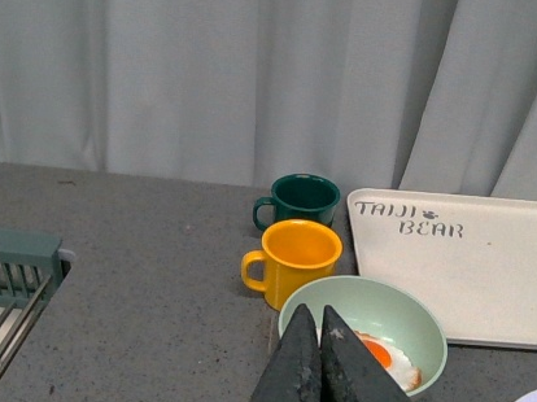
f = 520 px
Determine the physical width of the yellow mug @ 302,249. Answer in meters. 0.091 m wide.
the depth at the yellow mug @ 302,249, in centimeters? About 52.5 cm.
